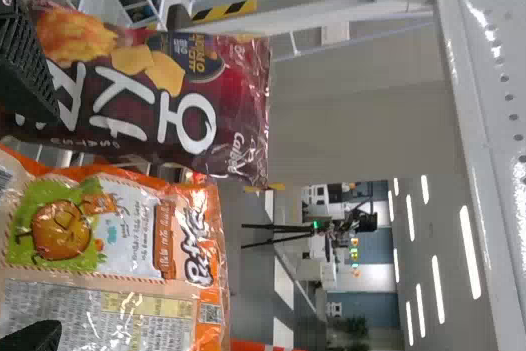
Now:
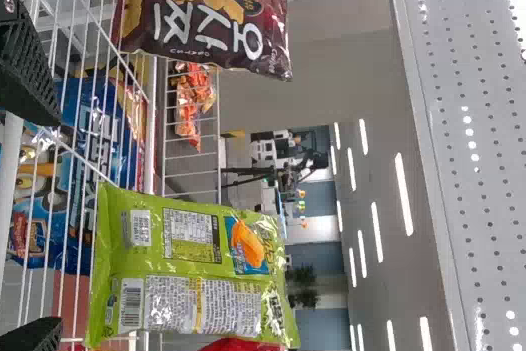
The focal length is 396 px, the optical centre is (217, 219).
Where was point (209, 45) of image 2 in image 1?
[114, 132]
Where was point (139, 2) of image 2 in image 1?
hidden
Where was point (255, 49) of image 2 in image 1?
[201, 136]
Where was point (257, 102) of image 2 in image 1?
[299, 150]
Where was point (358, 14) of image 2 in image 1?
[416, 56]
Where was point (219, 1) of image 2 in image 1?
[140, 60]
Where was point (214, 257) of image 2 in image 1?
out of view
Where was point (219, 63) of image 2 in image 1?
[145, 157]
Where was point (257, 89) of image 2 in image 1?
[298, 137]
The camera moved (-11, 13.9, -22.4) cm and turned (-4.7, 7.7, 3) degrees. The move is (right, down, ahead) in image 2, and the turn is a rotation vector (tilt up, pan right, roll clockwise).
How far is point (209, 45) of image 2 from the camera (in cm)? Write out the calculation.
In image 1: (114, 132)
Lens distortion: small
Without the rotation = (114, 132) rotated by (4.7, -7.7, -3) degrees = (46, 100)
Parallax in x = 46 - 209 = -163 px
Pixels from centre = 46 - 217 = -171 px
Depth = (focal length * move right - pixels from centre * move ahead) / parallax = (396 * (-11) - (-171) * (-22.4)) / (-163) = (-4356 - 3830.4) / (-163) = -8186.4 / (-163) = 50.2 cm
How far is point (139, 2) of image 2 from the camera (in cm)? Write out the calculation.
In image 1: hidden, so can't triangulate
Depth ≈ 48.7 cm
